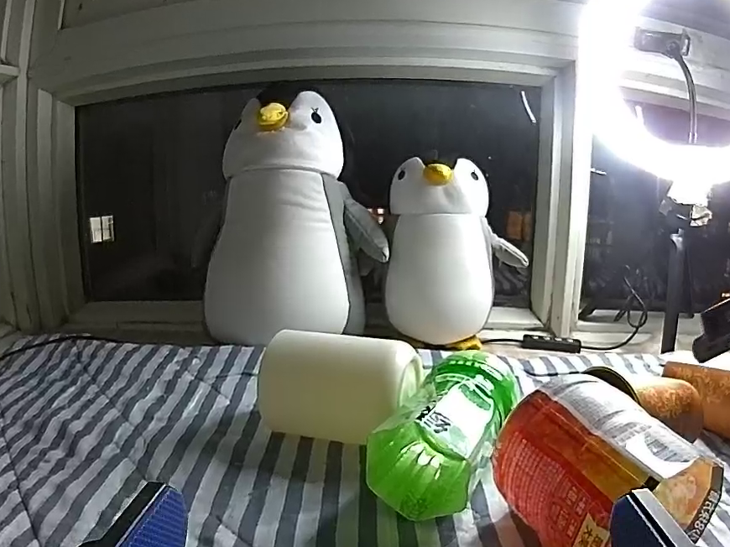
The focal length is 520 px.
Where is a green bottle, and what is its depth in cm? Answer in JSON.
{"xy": [422, 461], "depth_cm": 25.4}
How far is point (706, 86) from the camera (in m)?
0.495
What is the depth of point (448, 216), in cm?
52.5
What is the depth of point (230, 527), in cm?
25.8
